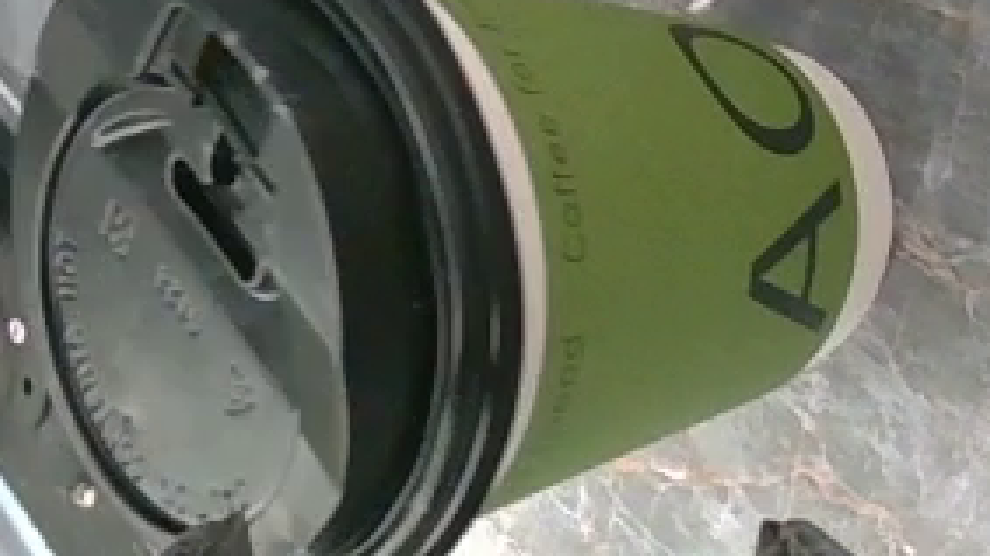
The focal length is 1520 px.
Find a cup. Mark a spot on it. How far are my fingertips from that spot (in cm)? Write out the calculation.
Where the fingertips would meet: at (501, 550), depth ≈ 15.0 cm
Cup: at (456, 225), depth ≈ 17.2 cm
Ahead = object depth - fingertip depth = 17.2 - 15.0 = 2.2 cm
Right of the fingertips ≈ -0.5 cm
Down from the fingertips ≈ -3.4 cm
Straight-line distance = √(ahead² + right² + down²) = √(2.2² + (-0.5)² + (-3.4)²) = 4.1 cm
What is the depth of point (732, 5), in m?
0.271
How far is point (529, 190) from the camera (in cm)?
18.1
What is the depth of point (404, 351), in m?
0.174
